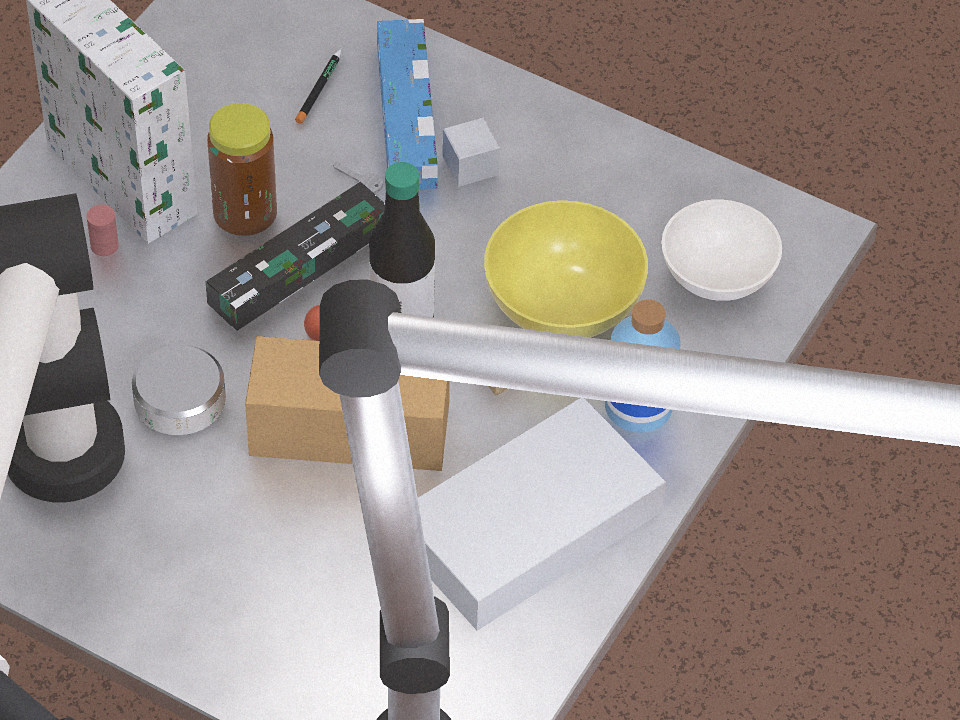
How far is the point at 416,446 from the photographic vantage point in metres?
2.60

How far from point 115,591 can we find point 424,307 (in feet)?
1.27

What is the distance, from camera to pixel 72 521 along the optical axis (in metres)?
2.59

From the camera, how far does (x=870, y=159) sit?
3.83 metres

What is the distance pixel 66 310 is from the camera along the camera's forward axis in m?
2.46

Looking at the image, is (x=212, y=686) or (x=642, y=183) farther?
(x=642, y=183)

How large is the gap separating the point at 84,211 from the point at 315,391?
0.37 metres

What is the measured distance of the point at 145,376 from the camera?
2.65 m

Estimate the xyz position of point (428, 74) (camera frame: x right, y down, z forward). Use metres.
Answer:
(-0.052, -0.286, 2.885)

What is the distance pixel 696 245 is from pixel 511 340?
843 millimetres

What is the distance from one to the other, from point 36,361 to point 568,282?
1.938 feet

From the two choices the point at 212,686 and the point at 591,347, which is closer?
the point at 591,347

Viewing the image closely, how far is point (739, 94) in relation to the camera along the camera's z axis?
12.774ft

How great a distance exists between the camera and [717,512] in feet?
11.40

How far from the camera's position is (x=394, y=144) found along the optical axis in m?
2.83

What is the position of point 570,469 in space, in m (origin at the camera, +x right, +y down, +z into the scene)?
(0.081, 0.098, 2.577)

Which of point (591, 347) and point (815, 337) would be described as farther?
point (815, 337)
